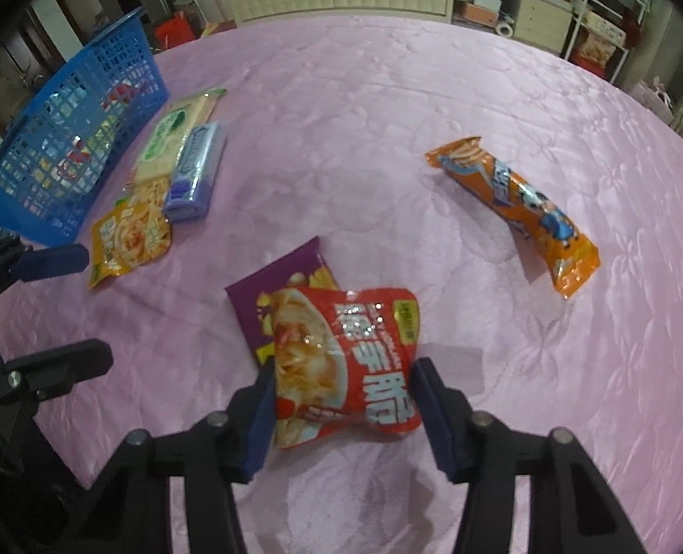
i need the depth for the spot at [444, 518]
Use inches. Number only. 3.6
What is the distance between the purple chip bag @ [280, 279] and the quilted pink satin cover @ [394, 85], measured point to point in inches? Number only. 7.1
which is deeper the long orange wrapped snack bar @ [513, 203] or the spot at [110, 277] spot at [110, 277]
At what distance from the camera does the quilted pink satin cover @ [394, 85] appear in inches? Number only. 7.6
How far are the spot at [110, 277] and the spot at [545, 417] from each other in inches? Number only. 10.9
Give me the depth of the spot at [462, 300]. Use inches. Number only. 5.0
Now find how far the glossy red crinkly snack packet @ [347, 360] is from the long orange wrapped snack bar @ [513, 203]. Use inches. Number only. 4.2
What's the distance to the purple chip bag @ [280, 279] from the camera position in inches? Number only. 5.2
